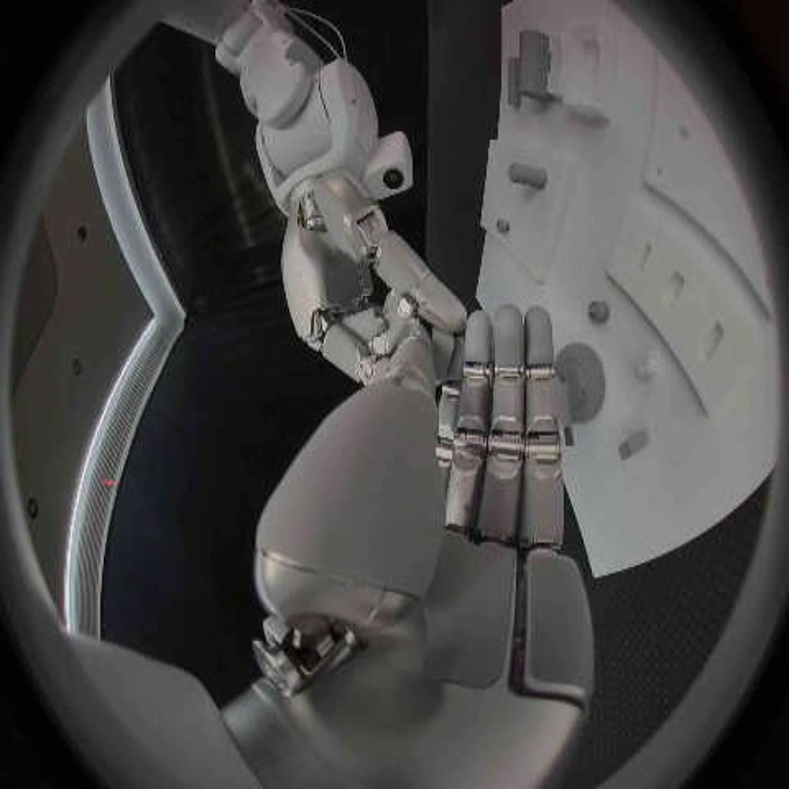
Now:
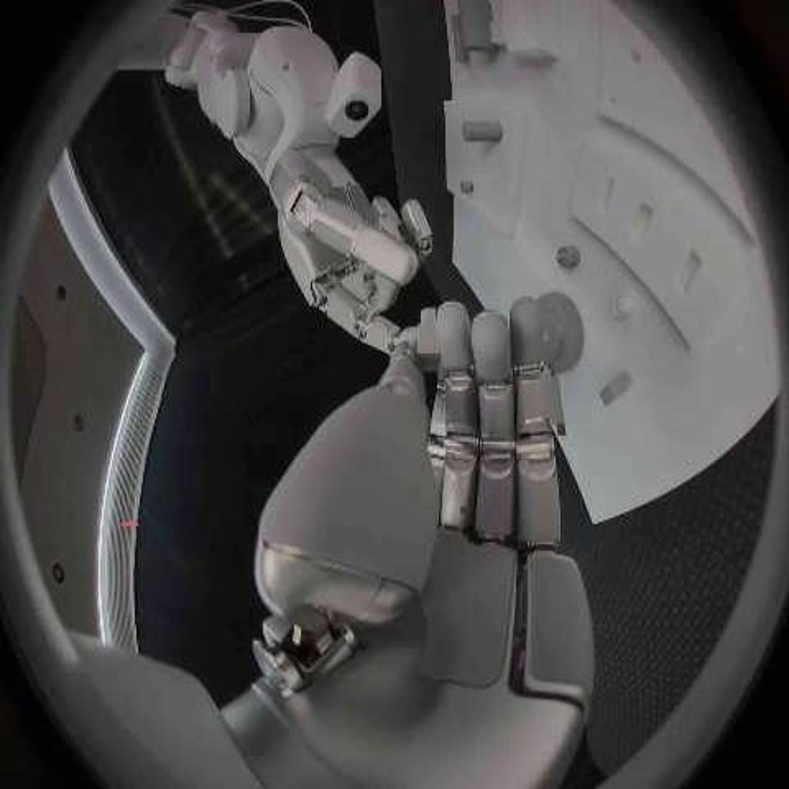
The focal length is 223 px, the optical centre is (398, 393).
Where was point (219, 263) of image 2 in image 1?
[240, 251]
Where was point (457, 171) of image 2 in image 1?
[495, 209]
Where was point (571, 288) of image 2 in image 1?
[597, 342]
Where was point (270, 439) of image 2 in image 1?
[267, 437]
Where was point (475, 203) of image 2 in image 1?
[509, 243]
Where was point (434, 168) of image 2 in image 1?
[469, 201]
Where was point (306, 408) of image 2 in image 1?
[307, 414]
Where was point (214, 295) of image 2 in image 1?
[230, 281]
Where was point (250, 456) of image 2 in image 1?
[244, 449]
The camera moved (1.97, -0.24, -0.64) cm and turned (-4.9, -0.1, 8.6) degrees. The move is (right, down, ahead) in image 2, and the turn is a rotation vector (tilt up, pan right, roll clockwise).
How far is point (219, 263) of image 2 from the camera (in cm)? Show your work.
Match in image 1: (240, 251)
Lens distortion: too large to triangulate
Estimated depth ≈ 113.1 cm
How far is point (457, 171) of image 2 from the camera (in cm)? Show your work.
Match in image 1: (495, 209)
Lens distortion: too large to triangulate
Estimated depth ≈ 23.6 cm
